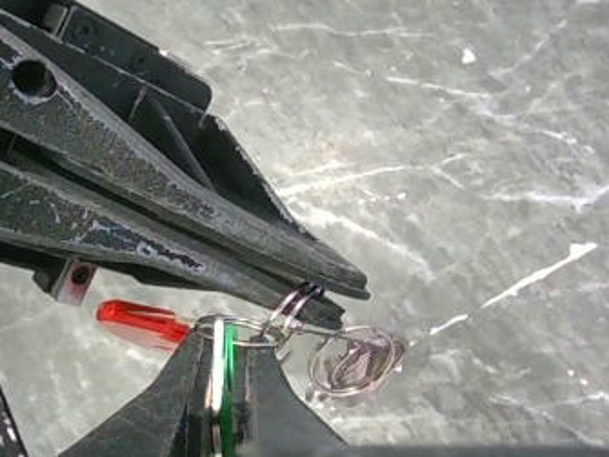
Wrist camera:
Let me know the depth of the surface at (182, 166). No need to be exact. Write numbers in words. eighteen centimetres
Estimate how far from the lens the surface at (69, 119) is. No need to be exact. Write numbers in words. fifteen centimetres
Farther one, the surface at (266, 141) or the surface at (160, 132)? the surface at (266, 141)
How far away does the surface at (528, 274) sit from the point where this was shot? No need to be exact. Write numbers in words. fifty-three centimetres
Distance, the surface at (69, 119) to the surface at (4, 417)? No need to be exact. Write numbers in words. forty centimetres
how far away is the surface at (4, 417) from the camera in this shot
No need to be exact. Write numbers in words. forty-eight centimetres
